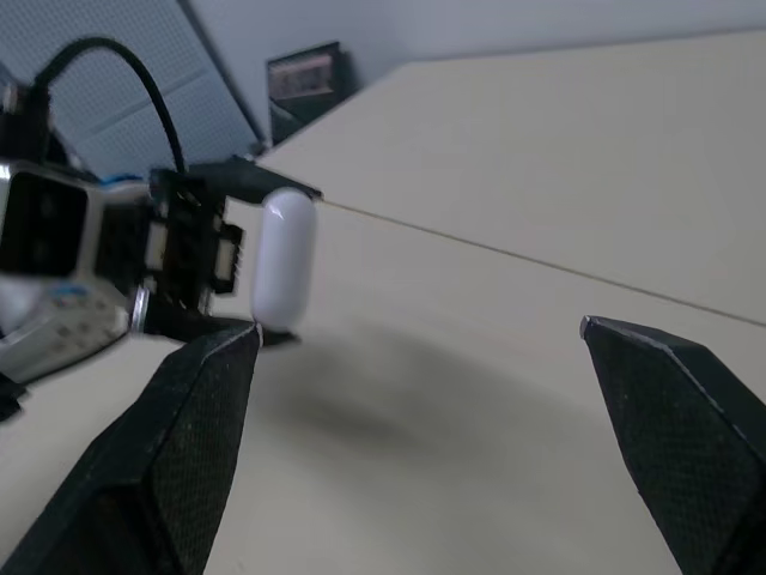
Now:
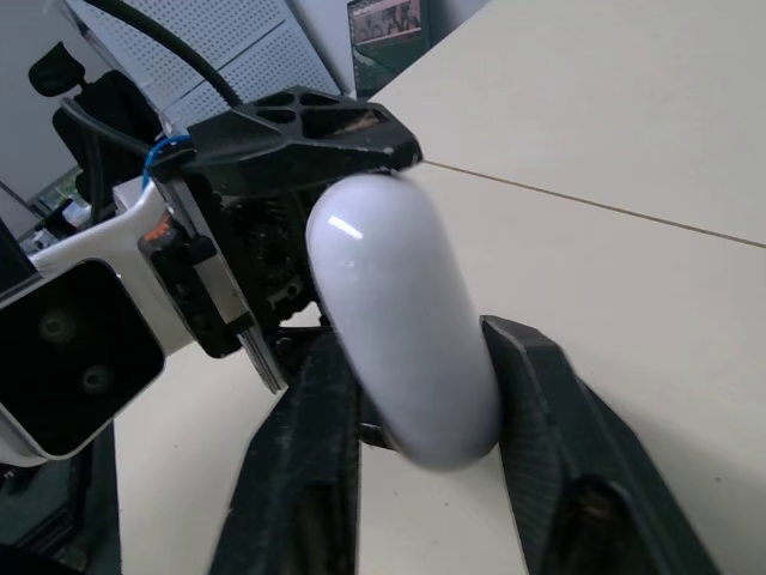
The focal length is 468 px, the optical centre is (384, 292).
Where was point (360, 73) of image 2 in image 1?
[276, 124]
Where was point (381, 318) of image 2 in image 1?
moved
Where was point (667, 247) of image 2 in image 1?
[501, 269]
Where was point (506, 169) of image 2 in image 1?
[390, 209]
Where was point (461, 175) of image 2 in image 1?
[353, 214]
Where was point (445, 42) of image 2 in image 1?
[352, 103]
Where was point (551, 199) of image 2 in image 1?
[422, 233]
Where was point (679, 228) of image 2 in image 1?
[510, 254]
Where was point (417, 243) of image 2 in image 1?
moved
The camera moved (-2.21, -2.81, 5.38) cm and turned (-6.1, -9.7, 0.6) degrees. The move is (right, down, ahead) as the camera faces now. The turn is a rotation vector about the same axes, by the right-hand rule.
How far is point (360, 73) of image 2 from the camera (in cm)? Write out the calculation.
Match in image 1: (276, 124)
Lens distortion: small
With the camera's turn undone = (276, 124) rotated by (6.1, 9.7, -0.6) degrees = (352, 71)
Shift in x = 352 − 360 = -8 px, too small to triangulate
Depth ≈ 102.0 cm
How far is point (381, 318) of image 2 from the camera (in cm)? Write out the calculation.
Match in image 1: it moved, so can't triangulate
Depth ≈ 7.0 cm
